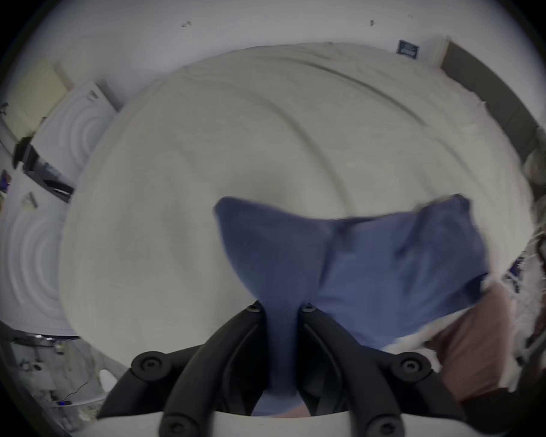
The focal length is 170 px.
Which of the spot at (x=323, y=202) and the spot at (x=244, y=85) is at the greater distance from the camera? Format: JSON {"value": "spot at (x=244, y=85)"}
What is the true 3D distance from the spot at (x=332, y=89) to the spot at (x=404, y=217) (cm)? Format: JSON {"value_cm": 31.5}
In this photo, does the spot at (x=282, y=161) lie less than 50 centimetres from the point the shot was taken from? Format: JSON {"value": true}
I need to know which is nearer the camera, the spot at (x=332, y=89) or the spot at (x=343, y=285). Format: JSON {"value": "spot at (x=343, y=285)"}
Does the spot at (x=404, y=217) appear closer to the camera than the spot at (x=217, y=150) in this picture? Format: JSON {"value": true}
what is distance between the spot at (x=244, y=85) and the spot at (x=323, y=202)
In cm, please. Format: JSON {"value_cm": 36.2}
